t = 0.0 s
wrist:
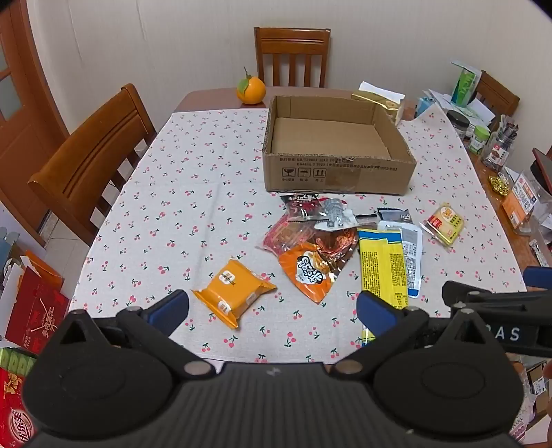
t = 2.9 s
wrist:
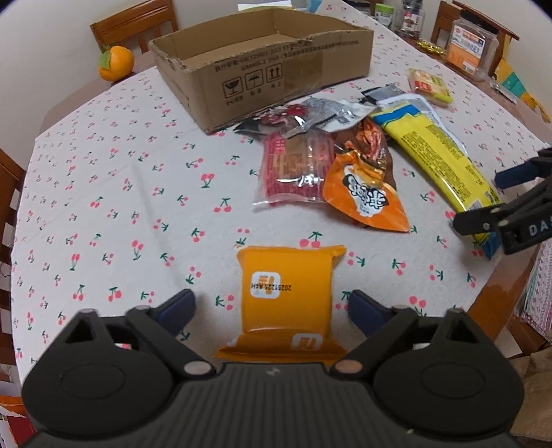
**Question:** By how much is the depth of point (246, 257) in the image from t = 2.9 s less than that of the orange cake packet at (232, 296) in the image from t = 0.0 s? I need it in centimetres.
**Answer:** 14.1 cm

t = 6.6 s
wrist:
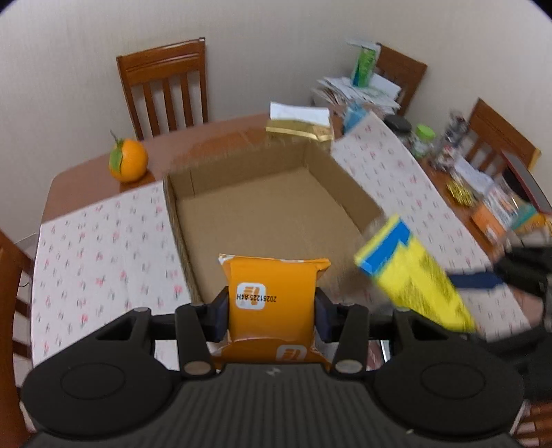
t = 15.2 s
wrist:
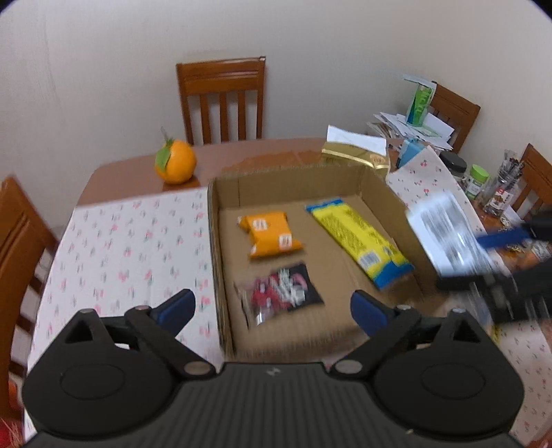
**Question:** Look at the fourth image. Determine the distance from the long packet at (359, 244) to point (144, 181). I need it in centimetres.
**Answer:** 41.3 cm

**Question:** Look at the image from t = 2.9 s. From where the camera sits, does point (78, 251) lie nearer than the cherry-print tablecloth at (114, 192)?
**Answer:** Yes

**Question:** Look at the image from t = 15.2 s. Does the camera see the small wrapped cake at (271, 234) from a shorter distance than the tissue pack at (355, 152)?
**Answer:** Yes

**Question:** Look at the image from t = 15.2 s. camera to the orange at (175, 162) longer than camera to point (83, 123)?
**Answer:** No

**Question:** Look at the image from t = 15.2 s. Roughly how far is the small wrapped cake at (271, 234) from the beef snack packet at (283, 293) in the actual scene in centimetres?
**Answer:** 7.7 cm

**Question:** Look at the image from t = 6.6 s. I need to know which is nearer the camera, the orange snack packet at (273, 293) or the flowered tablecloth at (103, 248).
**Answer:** The orange snack packet

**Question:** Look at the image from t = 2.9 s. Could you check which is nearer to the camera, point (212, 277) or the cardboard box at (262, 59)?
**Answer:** Point (212, 277)

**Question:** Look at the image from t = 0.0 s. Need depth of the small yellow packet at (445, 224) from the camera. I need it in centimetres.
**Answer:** 36.2 cm

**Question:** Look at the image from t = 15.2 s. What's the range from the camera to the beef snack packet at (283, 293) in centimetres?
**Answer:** 26.8 cm

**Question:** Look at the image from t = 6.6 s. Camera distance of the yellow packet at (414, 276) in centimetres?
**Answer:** 17.3 cm

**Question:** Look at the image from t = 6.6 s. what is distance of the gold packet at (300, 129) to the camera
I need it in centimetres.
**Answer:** 46.4 cm

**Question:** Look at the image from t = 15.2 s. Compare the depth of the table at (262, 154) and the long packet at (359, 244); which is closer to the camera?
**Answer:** The long packet

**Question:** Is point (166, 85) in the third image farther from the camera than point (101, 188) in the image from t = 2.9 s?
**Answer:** Yes

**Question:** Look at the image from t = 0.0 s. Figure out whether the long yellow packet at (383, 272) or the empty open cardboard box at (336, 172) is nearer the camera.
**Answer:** The long yellow packet

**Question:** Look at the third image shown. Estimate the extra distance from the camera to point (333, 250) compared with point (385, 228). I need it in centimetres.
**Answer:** 15.3 cm

